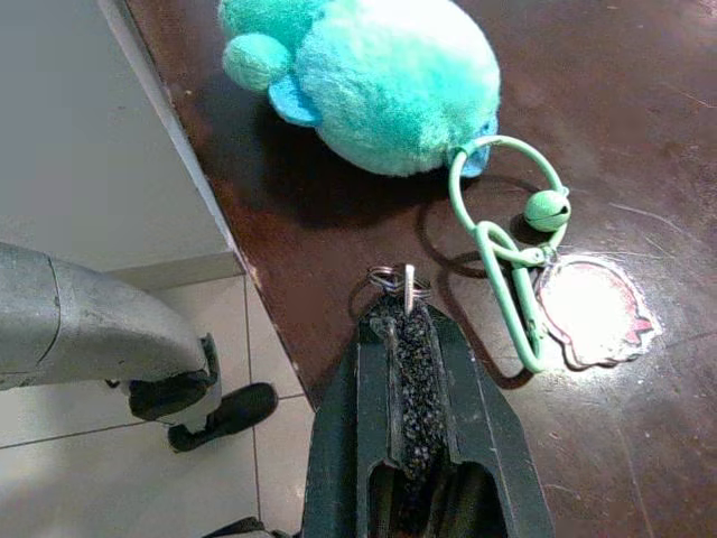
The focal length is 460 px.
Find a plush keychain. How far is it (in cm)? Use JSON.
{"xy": [370, 84], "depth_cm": 12.7}
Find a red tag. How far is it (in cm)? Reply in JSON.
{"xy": [593, 311], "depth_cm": 13.9}
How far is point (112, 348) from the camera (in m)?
0.386
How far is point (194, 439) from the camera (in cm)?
87.1
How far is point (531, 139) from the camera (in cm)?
17.1
